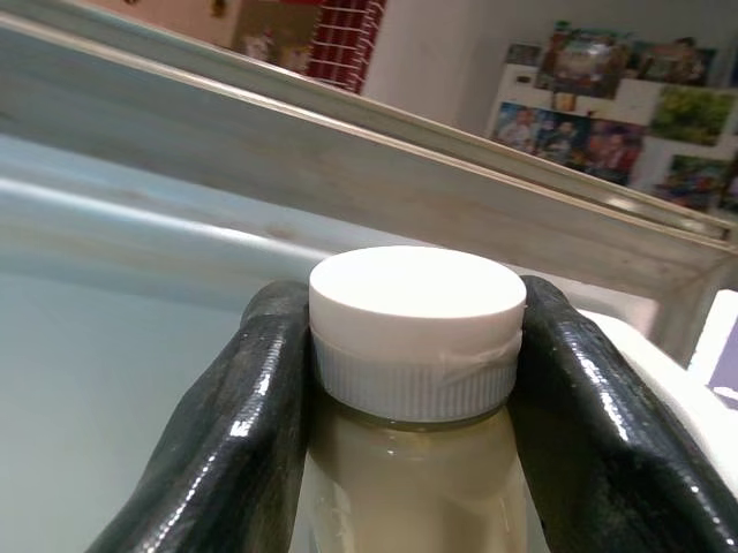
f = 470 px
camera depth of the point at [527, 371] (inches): 3
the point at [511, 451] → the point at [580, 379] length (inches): 1
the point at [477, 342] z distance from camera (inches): 3
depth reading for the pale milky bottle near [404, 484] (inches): 3
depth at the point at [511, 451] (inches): 3
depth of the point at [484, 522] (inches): 3
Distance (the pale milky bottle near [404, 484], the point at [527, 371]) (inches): 1
